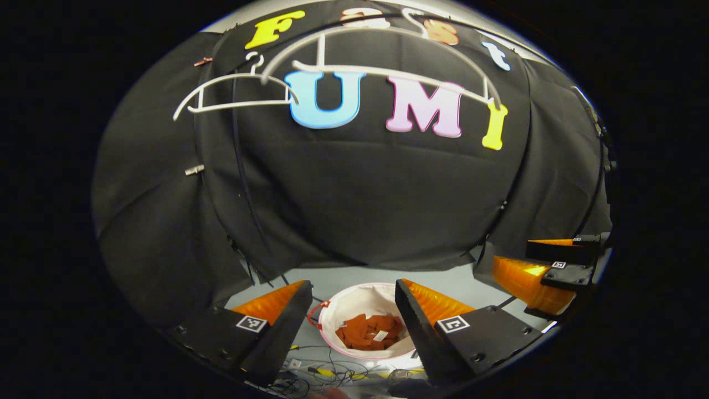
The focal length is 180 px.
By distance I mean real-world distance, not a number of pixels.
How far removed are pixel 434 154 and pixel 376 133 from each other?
261mm

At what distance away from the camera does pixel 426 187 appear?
0.759 meters

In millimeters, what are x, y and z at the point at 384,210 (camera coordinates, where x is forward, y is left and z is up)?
(848, -143, -35)

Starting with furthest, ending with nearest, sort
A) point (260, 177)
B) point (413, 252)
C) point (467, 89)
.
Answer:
point (413, 252) > point (260, 177) > point (467, 89)

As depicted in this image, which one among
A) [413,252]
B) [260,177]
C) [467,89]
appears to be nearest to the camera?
[467,89]

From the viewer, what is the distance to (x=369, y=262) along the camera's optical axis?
1117 mm

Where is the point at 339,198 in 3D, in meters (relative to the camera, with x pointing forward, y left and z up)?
(0.840, 0.073, 0.032)

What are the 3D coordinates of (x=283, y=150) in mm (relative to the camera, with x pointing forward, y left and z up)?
(693, 309, 264)

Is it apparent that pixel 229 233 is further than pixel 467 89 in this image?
Yes

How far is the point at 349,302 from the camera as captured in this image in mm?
635

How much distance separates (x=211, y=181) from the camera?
73.6 cm

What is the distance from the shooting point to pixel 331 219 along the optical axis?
91.3 centimetres

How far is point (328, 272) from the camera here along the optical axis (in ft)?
3.657

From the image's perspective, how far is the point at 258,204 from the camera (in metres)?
0.817

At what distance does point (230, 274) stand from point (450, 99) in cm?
159.9

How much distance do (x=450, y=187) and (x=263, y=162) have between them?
0.889 m

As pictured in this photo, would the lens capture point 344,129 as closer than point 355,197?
Yes

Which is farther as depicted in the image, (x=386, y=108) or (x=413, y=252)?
(x=413, y=252)

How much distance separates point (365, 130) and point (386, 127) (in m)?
0.087

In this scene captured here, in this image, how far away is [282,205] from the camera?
0.872 meters

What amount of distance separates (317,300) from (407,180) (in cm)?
92.0

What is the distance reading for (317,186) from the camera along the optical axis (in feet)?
2.631

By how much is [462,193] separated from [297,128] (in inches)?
33.41
